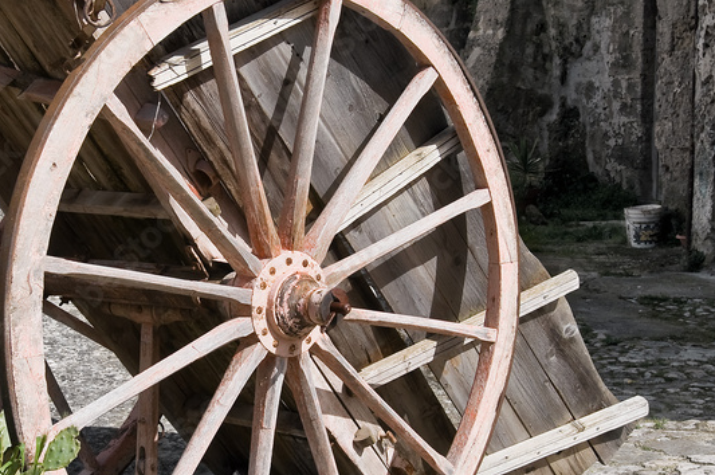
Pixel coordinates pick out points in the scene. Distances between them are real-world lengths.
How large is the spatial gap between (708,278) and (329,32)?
6.74m

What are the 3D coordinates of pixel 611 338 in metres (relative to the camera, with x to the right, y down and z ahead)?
(1.35, 0.54, 7.03)

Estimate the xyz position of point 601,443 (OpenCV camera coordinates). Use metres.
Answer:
(0.73, 0.62, 3.95)

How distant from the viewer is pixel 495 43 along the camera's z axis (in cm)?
1523

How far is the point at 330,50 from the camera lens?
3171 mm

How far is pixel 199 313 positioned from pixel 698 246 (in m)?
7.09

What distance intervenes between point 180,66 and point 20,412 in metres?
0.90

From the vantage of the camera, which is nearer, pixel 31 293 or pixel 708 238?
pixel 31 293

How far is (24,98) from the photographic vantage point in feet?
9.26

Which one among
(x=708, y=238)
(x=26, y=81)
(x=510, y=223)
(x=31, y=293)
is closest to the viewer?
(x=31, y=293)

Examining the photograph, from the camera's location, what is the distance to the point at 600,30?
1465 centimetres

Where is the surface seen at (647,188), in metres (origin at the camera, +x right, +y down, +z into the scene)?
(3.06, -0.51, 14.04)

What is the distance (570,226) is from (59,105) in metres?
10.7

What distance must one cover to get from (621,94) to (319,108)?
38.2 feet

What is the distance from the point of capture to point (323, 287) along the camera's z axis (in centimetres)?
300

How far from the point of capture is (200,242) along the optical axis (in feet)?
9.53

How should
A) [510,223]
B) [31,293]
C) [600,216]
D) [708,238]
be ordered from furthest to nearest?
[600,216] → [708,238] → [510,223] → [31,293]

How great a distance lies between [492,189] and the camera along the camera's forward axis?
3428 mm

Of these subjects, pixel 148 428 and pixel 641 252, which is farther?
pixel 641 252

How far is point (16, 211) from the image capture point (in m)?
2.43

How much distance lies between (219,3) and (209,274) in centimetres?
64

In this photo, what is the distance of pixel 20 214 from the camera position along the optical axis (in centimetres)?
242

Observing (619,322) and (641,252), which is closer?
(619,322)
